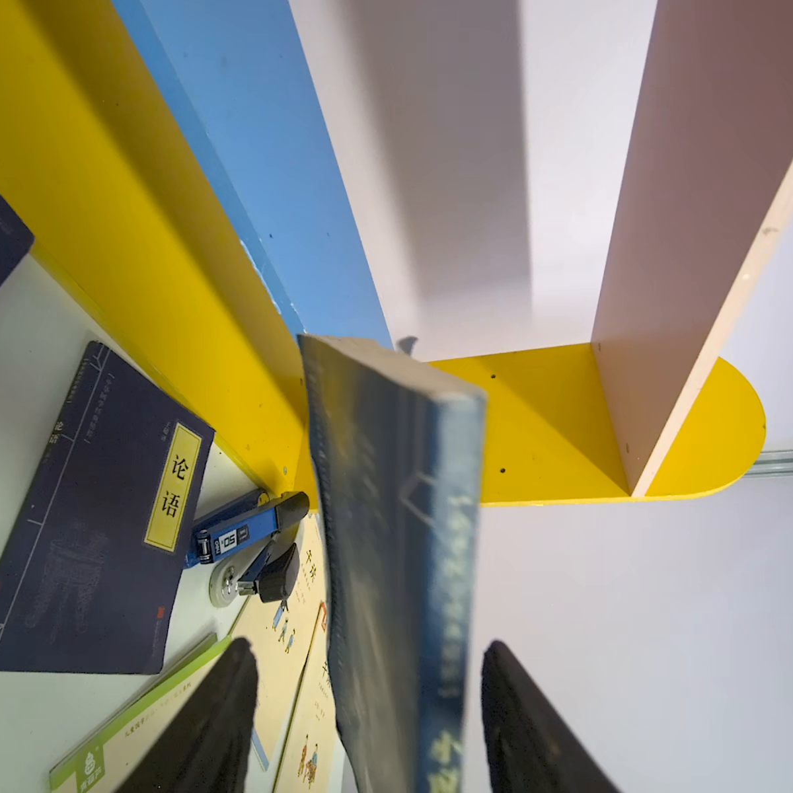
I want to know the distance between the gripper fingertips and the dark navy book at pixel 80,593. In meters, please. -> 0.269 m
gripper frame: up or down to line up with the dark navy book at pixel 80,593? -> down
